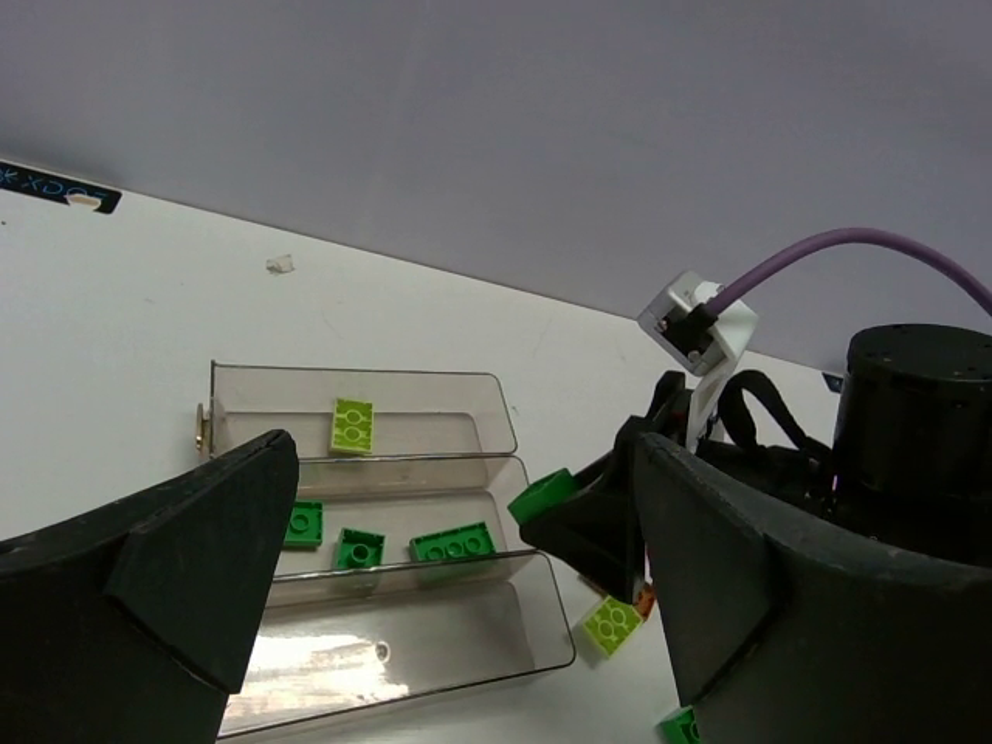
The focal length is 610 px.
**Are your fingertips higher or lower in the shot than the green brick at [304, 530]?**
Higher.

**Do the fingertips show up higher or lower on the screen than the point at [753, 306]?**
Lower.

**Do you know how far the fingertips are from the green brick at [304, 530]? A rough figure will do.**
Roughly 0.32 meters.

